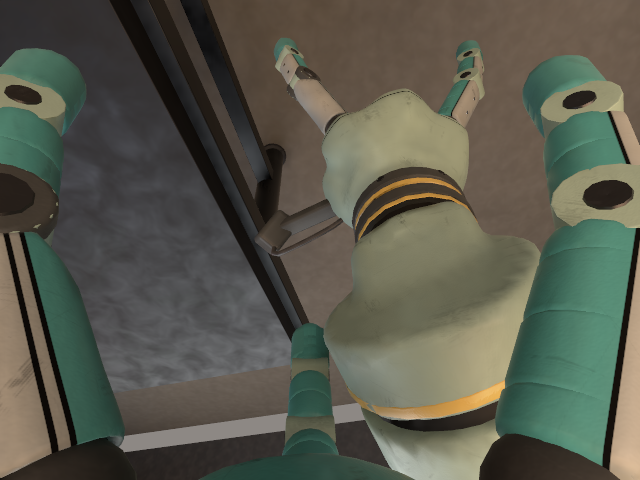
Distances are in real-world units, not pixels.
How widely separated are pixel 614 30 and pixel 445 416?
1.58 metres

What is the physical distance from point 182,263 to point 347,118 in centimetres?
50.3

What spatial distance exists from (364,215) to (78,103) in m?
0.12

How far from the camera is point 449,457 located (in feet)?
0.35

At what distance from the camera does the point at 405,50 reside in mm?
1209

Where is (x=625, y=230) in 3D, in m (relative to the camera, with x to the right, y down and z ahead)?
(0.050, -0.002, 0.061)

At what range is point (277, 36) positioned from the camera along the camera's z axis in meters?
1.17

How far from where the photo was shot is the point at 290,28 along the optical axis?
1160mm

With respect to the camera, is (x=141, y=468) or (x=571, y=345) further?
(x=141, y=468)

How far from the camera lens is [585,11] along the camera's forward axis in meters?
1.15

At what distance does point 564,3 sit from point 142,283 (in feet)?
4.61

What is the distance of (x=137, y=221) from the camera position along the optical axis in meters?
0.57

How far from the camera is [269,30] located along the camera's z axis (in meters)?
1.16

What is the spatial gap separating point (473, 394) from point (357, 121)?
152 mm

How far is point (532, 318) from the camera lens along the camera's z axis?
0.06 m

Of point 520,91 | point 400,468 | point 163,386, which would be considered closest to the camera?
point 400,468

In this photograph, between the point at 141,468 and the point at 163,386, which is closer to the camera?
the point at 163,386

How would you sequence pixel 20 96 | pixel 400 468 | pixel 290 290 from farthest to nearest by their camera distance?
pixel 290 290
pixel 400 468
pixel 20 96

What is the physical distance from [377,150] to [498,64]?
1310mm

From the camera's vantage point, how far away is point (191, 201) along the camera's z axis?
55.3 cm

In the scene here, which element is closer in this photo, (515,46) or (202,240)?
(202,240)

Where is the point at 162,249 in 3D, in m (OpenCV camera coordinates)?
(-0.259, 0.016, 0.613)

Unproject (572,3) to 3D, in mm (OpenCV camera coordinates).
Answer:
(768, -719, 1134)
